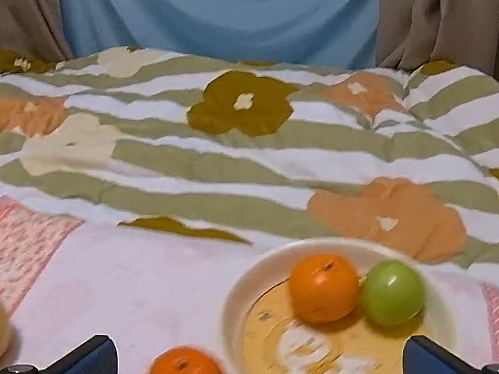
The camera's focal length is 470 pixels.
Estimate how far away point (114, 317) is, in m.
0.409
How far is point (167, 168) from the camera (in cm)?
92.1
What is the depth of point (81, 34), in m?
1.577
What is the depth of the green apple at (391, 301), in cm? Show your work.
Real size ≈ 5.7 cm
Opposite edges: (386, 329), (400, 261)
Apparent size = √((400 − 386)² + (329 − 261)²) = 69 px
Distance from the camera = focal length × real size ÷ apparent size = 470 × 5.7 ÷ 69 = 38.8 cm
